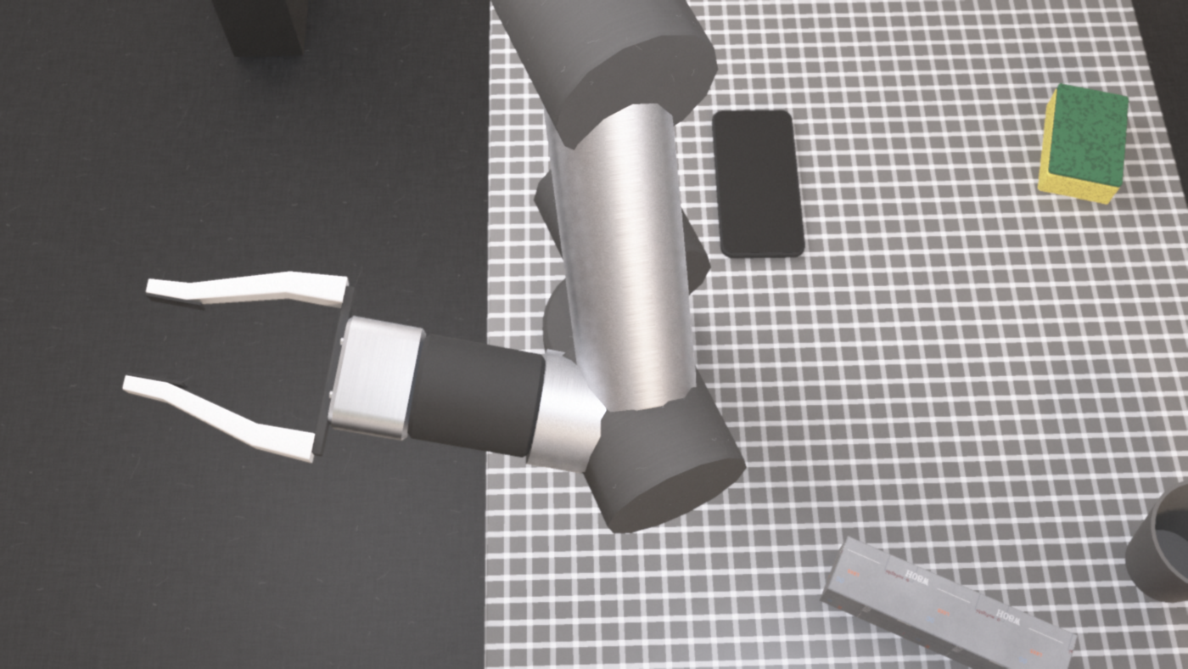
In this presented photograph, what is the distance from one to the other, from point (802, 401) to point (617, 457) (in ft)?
1.161

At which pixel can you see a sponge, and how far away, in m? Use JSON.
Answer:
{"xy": [1084, 143], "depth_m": 1.141}

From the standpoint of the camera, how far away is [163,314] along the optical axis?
1866 mm

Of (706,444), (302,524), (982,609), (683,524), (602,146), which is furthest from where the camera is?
(302,524)

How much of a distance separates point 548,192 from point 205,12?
142.3 centimetres

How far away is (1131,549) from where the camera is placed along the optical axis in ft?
3.251

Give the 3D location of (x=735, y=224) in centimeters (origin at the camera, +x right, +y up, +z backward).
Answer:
(12.8, 10.0, -113.4)

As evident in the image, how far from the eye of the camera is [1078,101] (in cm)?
116.1

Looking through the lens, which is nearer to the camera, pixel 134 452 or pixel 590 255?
pixel 590 255

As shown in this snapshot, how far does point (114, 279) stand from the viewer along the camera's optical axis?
1.891 meters

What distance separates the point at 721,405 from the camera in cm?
106.7

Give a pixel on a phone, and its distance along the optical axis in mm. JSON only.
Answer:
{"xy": [757, 184], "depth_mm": 1153}

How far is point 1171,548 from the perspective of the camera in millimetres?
1010

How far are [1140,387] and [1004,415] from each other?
124 millimetres

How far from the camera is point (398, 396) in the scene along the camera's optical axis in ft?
2.529

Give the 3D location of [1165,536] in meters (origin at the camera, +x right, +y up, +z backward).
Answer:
(0.465, -0.164, -1.015)

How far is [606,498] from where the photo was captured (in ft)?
2.509

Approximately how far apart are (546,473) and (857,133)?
1.468ft

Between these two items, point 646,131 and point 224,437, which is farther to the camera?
point 224,437
